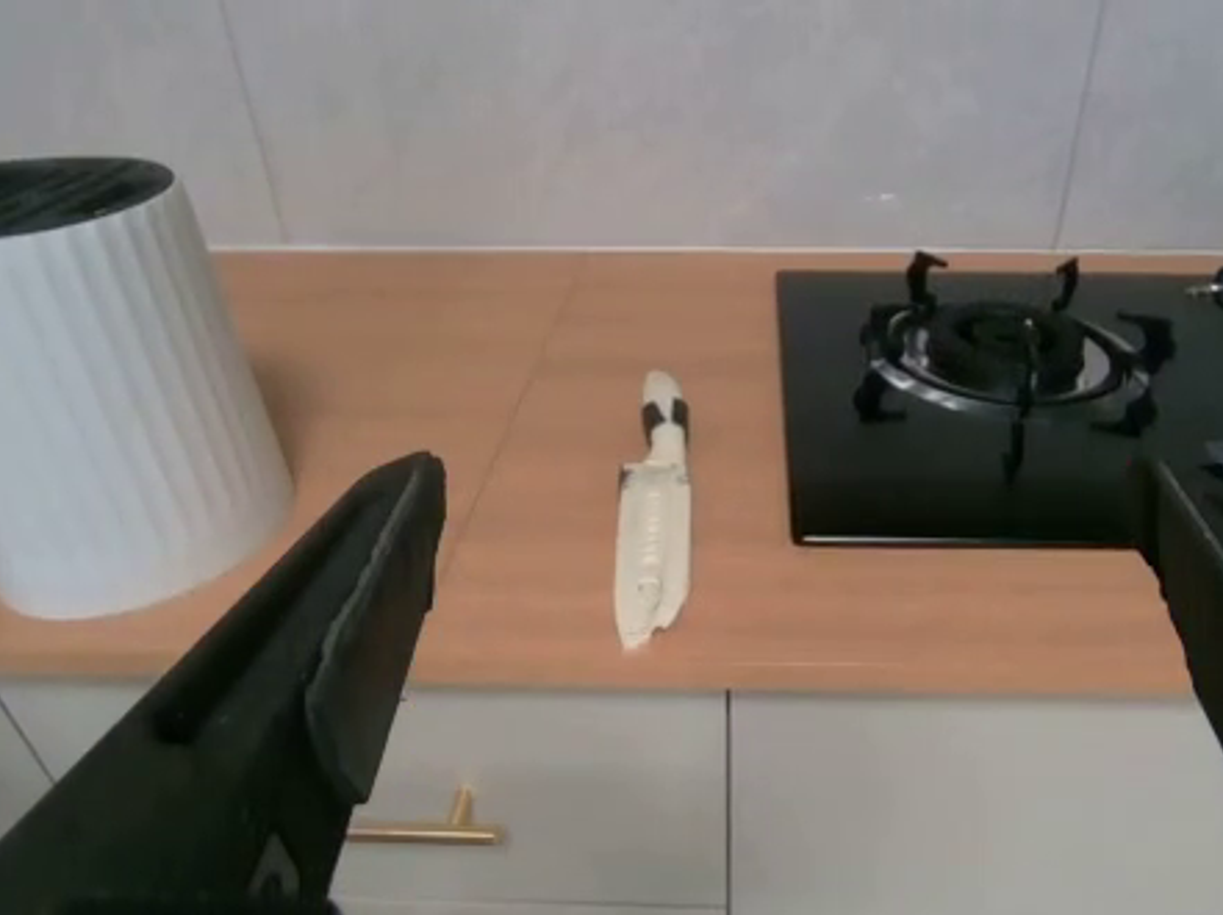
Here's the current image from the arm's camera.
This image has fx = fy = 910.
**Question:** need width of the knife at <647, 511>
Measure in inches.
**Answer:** Approx. 1.6in.

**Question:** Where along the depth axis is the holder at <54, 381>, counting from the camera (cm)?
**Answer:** Approx. 41.2cm.

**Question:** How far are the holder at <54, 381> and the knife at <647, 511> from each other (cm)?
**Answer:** Approx. 29.1cm.

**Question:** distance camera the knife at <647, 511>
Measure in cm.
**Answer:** Approx. 52.0cm.

